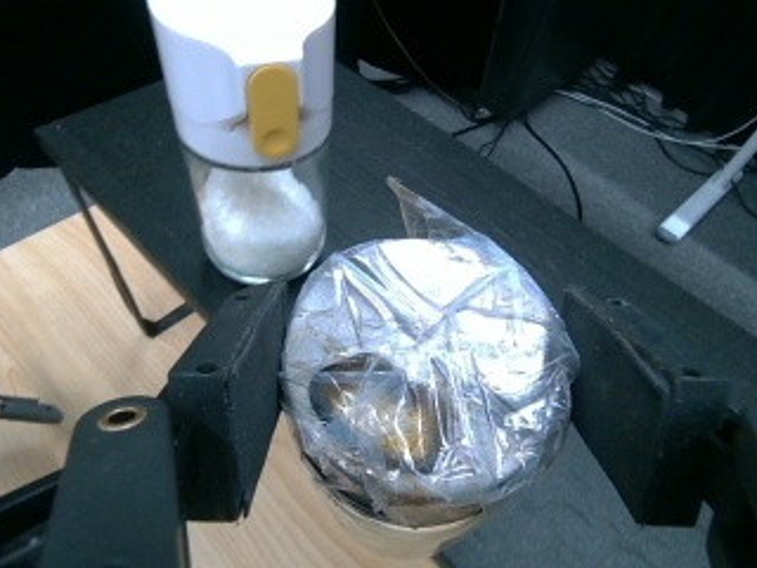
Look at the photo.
Let's figure out how wide the foil-topped jar is. Use millimetres. Use a full sentence.
The width of the foil-topped jar is 50 mm.
